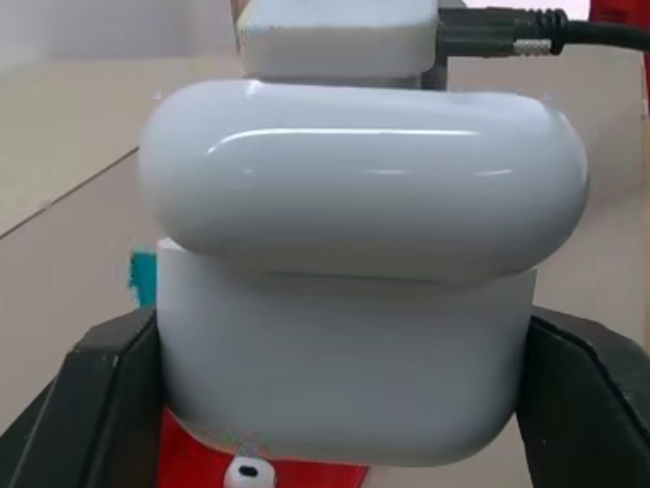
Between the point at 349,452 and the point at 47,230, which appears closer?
the point at 349,452

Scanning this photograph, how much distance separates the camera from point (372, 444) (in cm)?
8.9

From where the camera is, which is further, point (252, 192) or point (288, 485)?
point (288, 485)

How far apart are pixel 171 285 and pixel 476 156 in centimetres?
4.1

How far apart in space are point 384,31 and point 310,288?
0.059 metres

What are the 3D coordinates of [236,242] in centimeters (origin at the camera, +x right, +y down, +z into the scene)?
(-1.0, 0.0, 7.5)

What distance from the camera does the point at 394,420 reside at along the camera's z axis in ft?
0.288

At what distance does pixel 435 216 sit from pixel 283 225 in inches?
0.64

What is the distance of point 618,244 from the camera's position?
36.0 cm

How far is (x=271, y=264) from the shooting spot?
78 mm

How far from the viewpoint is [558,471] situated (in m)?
0.081

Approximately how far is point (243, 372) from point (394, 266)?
26mm

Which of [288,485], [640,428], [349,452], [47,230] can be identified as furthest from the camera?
[47,230]

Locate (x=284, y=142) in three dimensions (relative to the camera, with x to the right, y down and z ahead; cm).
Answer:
(-0.4, -1.1, 7.3)

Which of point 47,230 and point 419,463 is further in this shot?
point 47,230

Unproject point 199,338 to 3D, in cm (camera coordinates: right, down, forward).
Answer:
(-1.7, 1.2, 8.7)

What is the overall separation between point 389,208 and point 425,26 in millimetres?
65

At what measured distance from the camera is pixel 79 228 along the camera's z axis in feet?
1.458

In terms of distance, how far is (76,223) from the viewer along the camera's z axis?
45.1 cm

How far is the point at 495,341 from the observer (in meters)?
0.086

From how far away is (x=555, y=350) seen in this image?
8.5 cm

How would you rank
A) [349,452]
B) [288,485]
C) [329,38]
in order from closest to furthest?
1. [349,452]
2. [329,38]
3. [288,485]

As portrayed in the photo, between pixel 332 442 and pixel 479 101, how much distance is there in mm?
47
